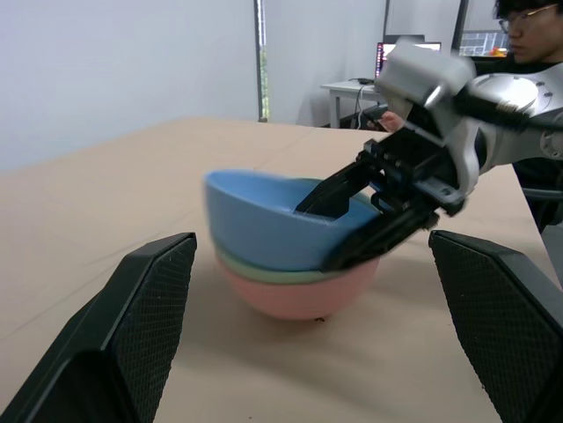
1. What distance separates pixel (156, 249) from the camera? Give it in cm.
8.0 centimetres
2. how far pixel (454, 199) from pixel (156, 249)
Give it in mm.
178 millimetres
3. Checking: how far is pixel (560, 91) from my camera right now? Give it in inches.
9.9 inches
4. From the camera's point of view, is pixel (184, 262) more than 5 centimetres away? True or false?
true
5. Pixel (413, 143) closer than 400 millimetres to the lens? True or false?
true
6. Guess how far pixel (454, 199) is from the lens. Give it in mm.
201 millimetres
